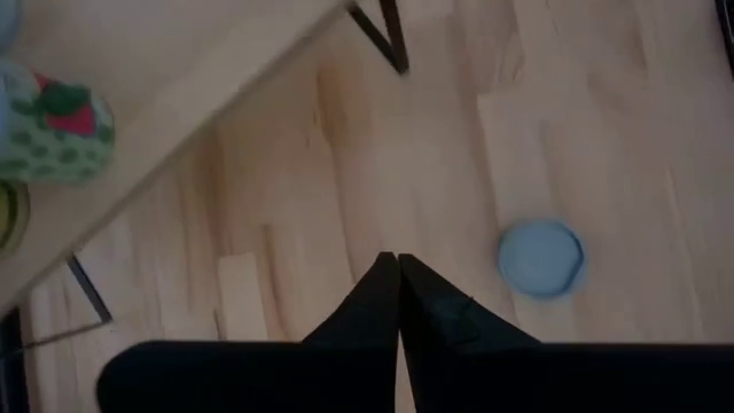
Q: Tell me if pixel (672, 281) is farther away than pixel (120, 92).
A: Yes.
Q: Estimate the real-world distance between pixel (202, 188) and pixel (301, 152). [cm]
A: approx 11.0 centimeters
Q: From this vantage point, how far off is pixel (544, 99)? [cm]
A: I'd say 31.9 centimeters.
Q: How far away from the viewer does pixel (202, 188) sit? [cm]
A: It's roughly 37.5 centimeters from the lens.
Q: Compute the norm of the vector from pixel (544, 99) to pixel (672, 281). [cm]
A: It comes to 18.3 centimeters.
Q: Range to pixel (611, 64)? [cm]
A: Close to 31.0 centimeters.
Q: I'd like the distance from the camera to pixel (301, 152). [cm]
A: It's roughly 35.7 centimeters from the lens.
